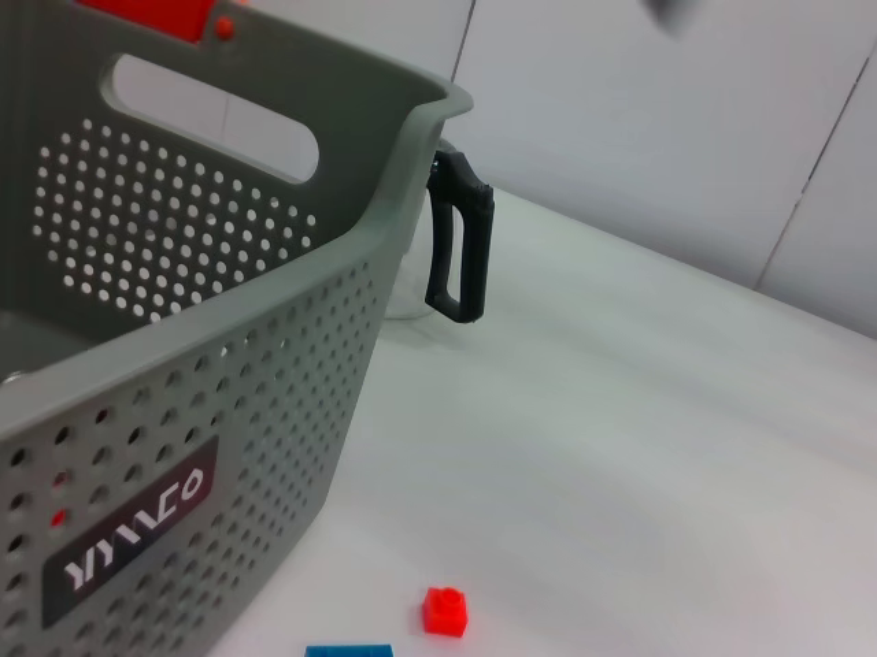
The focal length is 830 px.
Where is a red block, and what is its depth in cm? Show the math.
Location: (446, 616)
Edges: (424, 613), (466, 613)
Span in the image = 466 − 424 = 42 px
Real span ≈ 1.7 cm
Depth = focal length × real span ÷ span in the image = 830 × 1.7 ÷ 42 = 33.6 cm
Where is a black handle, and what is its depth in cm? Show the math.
Location: (455, 185)
Edges: (458, 322), (462, 154)
Span in the image = √((462 − 458)² + (322 − 154)²) = 168 px
Real span ≈ 10.8 cm
Depth = focal length × real span ÷ span in the image = 830 × 10.8 ÷ 168 = 53.4 cm
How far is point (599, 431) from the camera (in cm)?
51.1
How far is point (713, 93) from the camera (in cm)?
83.4
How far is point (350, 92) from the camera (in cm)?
33.5
